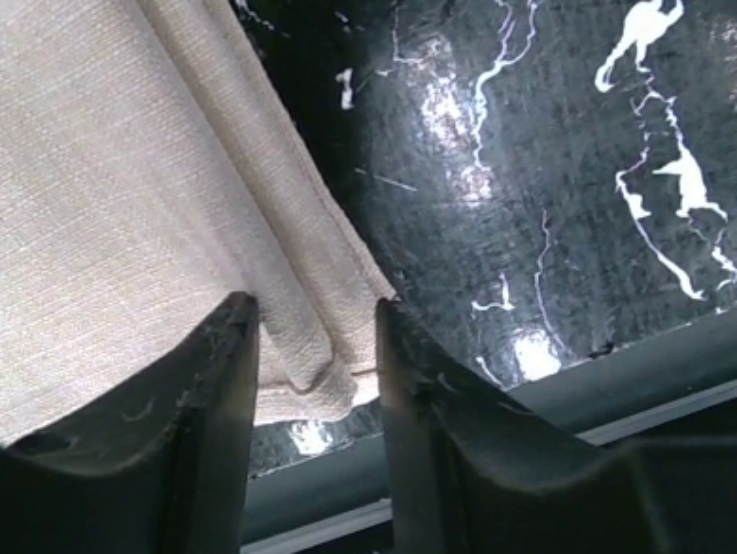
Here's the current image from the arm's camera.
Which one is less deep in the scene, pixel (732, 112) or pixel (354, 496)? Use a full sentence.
The nearer to the camera, of pixel (732, 112) and pixel (354, 496), is pixel (732, 112).
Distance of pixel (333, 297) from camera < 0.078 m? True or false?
false
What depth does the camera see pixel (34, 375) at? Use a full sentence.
From the look of it, pixel (34, 375) is 0.175 m from the camera.
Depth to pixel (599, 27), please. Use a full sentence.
In this image, the depth of pixel (599, 27) is roughly 0.150 m.
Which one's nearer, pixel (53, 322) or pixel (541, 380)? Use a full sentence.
Checking pixel (53, 322) against pixel (541, 380), the one with less depth is pixel (53, 322).
